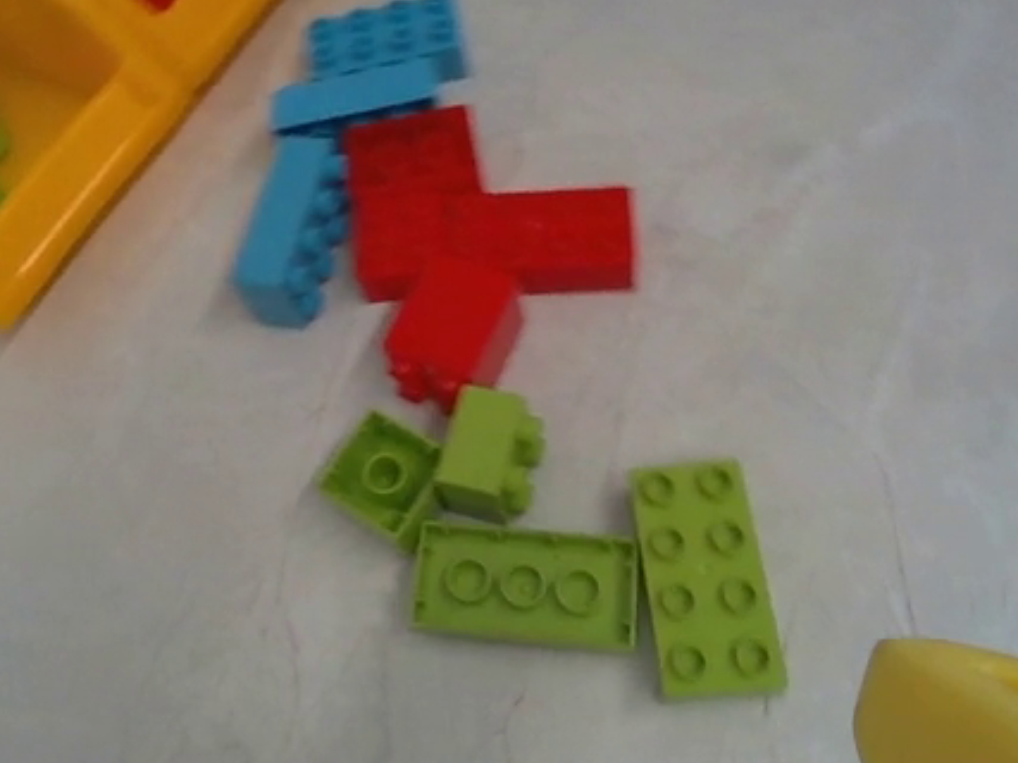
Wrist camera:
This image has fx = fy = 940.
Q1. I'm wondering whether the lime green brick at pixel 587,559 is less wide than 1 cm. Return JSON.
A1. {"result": false}

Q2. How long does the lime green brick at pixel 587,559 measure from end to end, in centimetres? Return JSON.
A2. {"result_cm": 6.5}

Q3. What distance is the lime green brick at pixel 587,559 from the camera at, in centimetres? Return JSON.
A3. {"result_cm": 27.3}

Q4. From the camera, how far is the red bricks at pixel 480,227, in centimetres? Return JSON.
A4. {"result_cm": 32.3}

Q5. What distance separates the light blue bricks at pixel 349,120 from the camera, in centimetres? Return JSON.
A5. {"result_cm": 35.0}

